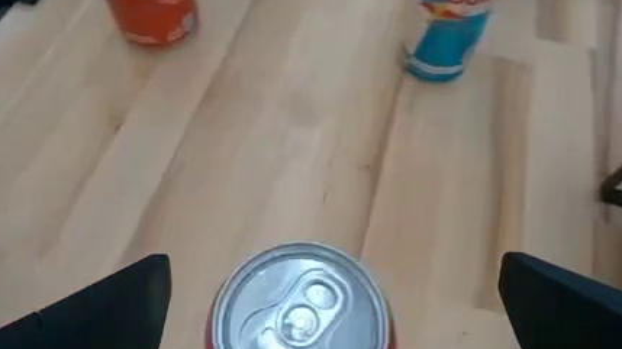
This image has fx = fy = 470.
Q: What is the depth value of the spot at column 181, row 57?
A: about 368 mm
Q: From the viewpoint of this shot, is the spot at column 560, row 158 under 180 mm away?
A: no
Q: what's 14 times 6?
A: 14 times 6 is 84.
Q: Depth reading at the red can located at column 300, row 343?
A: about 139 mm
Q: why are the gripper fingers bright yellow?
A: They aren't, they're black.
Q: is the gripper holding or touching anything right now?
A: No, its jaws are open and nothing is gripped, though a can sits between them.
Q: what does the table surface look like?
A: It's pale wood with visible grain and plank seams.
